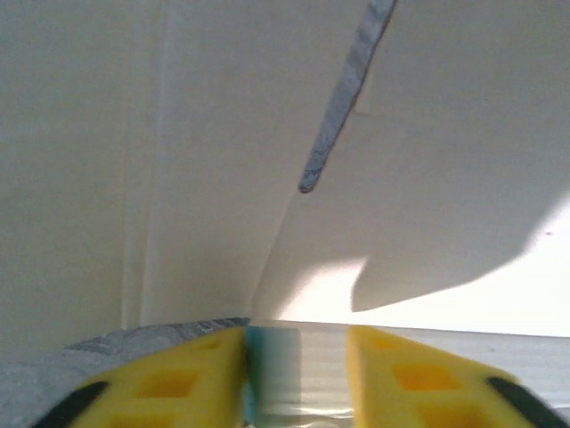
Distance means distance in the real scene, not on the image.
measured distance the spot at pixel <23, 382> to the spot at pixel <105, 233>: 4.3cm.
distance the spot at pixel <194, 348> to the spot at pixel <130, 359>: 3.3cm.
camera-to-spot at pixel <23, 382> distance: 9.1cm.
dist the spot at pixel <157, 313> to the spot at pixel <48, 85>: 7.1cm.
